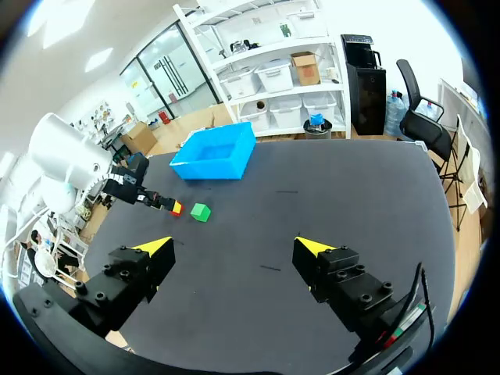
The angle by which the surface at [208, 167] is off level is 90 deg.
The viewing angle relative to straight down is 44 deg.
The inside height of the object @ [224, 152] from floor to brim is 0.069 metres.
